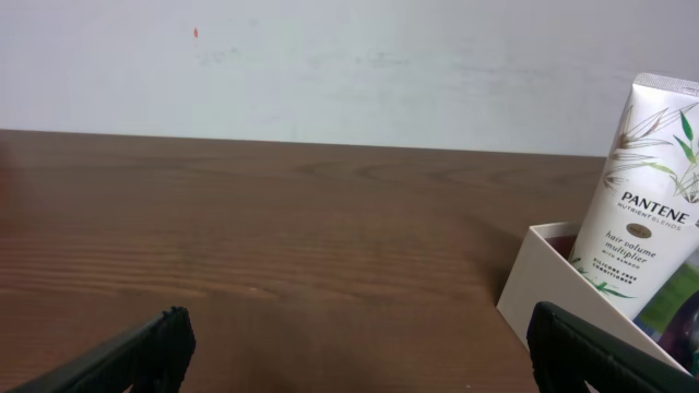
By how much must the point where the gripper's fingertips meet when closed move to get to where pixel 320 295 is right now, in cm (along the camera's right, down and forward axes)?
(-2.8, 5.5, 22.8)

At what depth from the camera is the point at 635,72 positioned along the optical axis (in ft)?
1.845

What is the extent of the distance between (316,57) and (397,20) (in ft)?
0.429

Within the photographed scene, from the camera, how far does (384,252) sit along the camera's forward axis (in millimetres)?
380

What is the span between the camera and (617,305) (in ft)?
0.775

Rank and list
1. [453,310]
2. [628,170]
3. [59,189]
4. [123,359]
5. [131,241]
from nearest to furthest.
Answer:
[123,359] → [628,170] → [453,310] → [131,241] → [59,189]

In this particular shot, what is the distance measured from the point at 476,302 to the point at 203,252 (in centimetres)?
27.3

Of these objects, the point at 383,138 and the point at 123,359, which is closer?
the point at 123,359

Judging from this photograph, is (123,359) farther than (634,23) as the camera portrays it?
No

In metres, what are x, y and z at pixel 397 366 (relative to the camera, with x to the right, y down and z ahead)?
(0.034, 0.128, 0.268)

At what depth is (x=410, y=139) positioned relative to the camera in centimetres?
61.1

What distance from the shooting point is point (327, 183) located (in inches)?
19.55

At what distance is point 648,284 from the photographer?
224mm

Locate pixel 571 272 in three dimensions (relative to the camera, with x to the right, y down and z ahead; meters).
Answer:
(0.147, 0.050, 0.235)

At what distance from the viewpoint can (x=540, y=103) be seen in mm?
584

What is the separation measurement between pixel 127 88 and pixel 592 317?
2.167 feet

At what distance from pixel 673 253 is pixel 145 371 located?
0.898 feet

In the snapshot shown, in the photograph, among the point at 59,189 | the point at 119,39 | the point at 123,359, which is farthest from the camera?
the point at 119,39

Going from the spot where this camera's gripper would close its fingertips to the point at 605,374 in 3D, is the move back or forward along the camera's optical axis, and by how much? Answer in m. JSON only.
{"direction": "back", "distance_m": 0.028}

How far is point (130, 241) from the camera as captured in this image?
0.368 meters

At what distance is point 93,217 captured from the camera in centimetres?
39.8

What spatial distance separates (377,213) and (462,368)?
21.2 cm

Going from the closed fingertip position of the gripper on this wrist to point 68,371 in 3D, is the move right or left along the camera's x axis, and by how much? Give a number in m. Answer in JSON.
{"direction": "left", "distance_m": 0.047}

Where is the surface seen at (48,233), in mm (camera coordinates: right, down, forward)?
(-322, 38, 372)

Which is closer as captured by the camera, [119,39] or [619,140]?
[619,140]

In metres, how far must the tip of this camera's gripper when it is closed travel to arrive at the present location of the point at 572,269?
0.205

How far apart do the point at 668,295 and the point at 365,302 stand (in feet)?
0.746
